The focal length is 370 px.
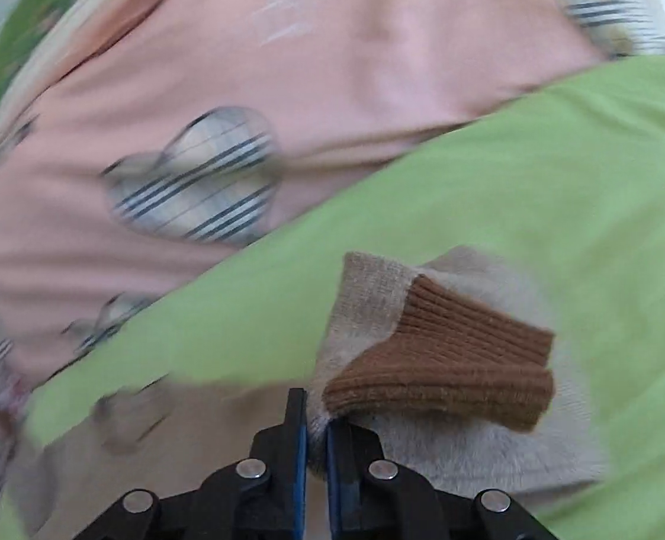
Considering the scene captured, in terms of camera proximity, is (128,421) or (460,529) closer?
(460,529)

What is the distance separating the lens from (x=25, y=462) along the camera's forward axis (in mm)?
419

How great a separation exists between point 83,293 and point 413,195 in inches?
18.49

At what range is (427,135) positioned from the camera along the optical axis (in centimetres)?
39.9

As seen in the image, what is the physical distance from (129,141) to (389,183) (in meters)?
0.302

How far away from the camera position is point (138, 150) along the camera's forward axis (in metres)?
0.365

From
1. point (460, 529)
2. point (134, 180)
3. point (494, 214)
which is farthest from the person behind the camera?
point (134, 180)

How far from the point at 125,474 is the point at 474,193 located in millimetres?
476

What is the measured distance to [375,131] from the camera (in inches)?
15.16

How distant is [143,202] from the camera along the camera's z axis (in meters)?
0.393

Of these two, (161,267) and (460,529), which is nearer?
(460,529)

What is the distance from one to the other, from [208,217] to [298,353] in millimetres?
203

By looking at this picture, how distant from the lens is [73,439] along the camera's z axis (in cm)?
40.7

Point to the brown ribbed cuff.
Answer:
[452, 360]

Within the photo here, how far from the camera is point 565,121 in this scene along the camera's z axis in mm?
338

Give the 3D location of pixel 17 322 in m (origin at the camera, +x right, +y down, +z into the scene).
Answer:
(-0.562, 0.078, 0.470)

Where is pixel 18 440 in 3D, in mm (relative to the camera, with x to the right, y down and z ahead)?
(-637, 327, 472)

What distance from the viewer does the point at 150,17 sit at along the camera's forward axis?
1.086ft
